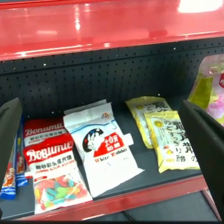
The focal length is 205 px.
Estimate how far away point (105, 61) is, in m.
0.575
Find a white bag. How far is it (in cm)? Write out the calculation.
Location: (102, 146)
Endpoints: (89, 108), (118, 184)
Size in pixels = sqrt((118 - 89)**2 + (184 - 108)**2) = 81 px
Physical size ~ 21.4 cm
Depth = focal length * physical size / size in pixels = 205 * 21.4 / 81 = 54.2 cm
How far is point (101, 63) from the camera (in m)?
0.576
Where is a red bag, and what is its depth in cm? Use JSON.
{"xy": [49, 149], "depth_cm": 49.9}
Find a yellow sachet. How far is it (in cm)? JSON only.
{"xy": [170, 140], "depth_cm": 54.7}
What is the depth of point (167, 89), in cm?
68.9
